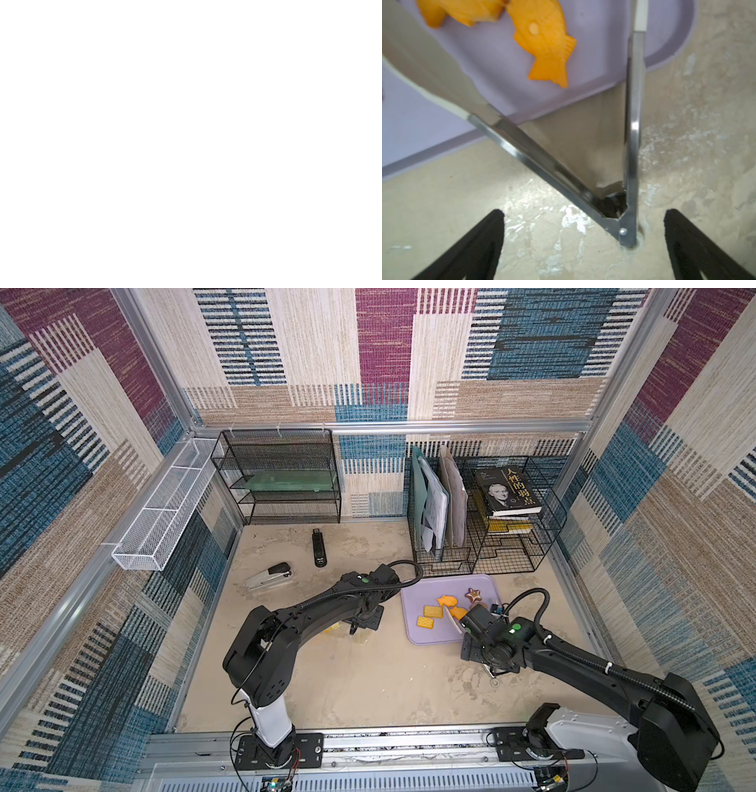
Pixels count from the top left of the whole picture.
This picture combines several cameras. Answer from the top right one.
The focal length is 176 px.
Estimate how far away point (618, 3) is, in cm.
12.7
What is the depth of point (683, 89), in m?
0.139
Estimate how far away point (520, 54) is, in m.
0.131
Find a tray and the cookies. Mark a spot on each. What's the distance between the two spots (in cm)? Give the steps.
Tray: pixel (594, 21), depth ≈ 12.9 cm
Cookies: pixel (540, 29), depth ≈ 11.2 cm
Gap across the image ≈ 3.8 cm
Depth gap = 12.9 − 11.2 = 1.7 cm
Straight-line distance = √(gap across the image² + depth gap²) = √(3.8² + 1.7²) = 4.2 cm
